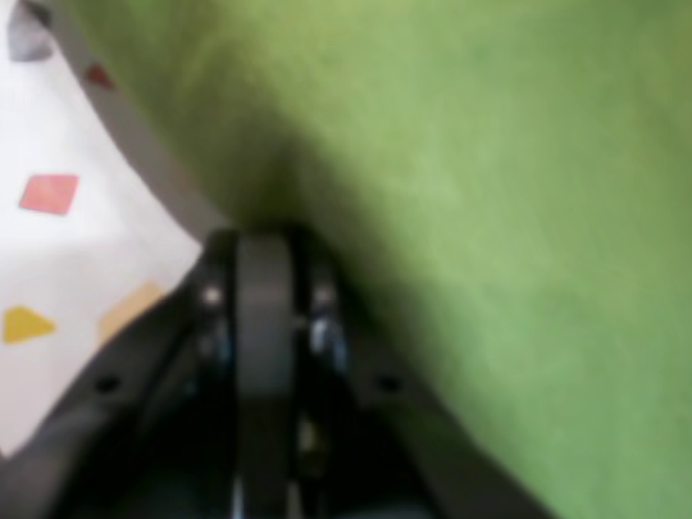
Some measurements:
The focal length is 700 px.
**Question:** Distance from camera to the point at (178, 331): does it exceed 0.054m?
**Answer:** yes

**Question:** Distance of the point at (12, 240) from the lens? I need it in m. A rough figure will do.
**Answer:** 0.10m

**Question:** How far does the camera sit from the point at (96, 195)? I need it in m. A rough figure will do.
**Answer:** 0.11m

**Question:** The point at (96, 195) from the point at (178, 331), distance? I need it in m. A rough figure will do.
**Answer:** 0.03m

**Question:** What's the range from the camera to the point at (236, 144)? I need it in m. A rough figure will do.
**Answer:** 0.10m

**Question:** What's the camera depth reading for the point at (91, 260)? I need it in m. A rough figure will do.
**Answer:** 0.11m

